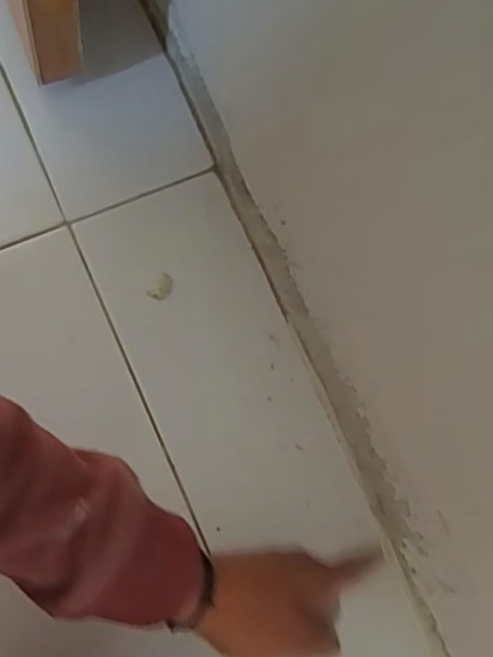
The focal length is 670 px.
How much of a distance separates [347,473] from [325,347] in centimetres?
8.9

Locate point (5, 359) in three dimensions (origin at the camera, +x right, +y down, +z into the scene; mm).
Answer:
(-171, 22, 457)

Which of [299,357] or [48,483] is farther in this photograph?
[299,357]

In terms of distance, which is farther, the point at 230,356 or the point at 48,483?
the point at 230,356

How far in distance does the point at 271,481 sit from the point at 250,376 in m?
0.08

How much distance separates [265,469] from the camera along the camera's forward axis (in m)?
0.47

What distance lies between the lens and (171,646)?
0.41 metres

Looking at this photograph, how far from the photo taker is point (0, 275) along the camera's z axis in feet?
1.58

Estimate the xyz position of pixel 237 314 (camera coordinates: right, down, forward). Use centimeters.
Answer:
(-0.9, -0.8, 49.8)

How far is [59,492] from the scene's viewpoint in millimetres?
301

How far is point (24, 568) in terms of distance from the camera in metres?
0.30

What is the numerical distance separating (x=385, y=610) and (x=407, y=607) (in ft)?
0.04

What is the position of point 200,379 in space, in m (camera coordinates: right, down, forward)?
(-0.034, 0.038, 0.483)

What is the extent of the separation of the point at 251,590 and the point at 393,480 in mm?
120

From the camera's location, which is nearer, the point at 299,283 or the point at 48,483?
the point at 48,483

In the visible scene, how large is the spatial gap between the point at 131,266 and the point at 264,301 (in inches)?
3.95

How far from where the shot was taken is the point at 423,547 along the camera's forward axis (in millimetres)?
413

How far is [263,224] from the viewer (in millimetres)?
484

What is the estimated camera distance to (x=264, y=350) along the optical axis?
491 mm

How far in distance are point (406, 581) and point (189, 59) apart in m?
0.40

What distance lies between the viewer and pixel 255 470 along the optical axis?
466 mm
